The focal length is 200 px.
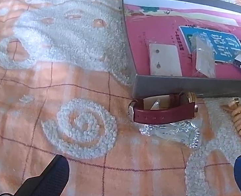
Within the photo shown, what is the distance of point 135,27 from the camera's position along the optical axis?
1.021 ft

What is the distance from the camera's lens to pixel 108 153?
0.610 ft

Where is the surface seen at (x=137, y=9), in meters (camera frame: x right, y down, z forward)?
(0.027, -0.163, 0.350)

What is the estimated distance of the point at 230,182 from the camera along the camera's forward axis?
17.4 centimetres

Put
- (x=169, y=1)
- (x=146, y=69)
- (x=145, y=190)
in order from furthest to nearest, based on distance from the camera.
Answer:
(x=169, y=1) > (x=146, y=69) > (x=145, y=190)

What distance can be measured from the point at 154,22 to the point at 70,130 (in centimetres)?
23.0

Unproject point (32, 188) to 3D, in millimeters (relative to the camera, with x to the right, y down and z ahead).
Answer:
(-40, 39, 78)

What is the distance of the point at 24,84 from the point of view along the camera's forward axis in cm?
23.4

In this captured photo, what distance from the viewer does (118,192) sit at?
165 millimetres

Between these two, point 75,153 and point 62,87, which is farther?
point 62,87

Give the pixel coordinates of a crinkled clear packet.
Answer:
(173,132)

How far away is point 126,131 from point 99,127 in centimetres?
2.8

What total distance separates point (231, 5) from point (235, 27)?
51 millimetres

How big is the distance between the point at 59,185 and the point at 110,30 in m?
0.260

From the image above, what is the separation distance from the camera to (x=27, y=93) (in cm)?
22.4

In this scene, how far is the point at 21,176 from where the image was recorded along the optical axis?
16.1 centimetres

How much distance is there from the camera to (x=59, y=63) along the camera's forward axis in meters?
0.245

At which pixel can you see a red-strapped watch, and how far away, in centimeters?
(163,110), 18.1 centimeters

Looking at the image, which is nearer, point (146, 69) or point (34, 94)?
point (34, 94)
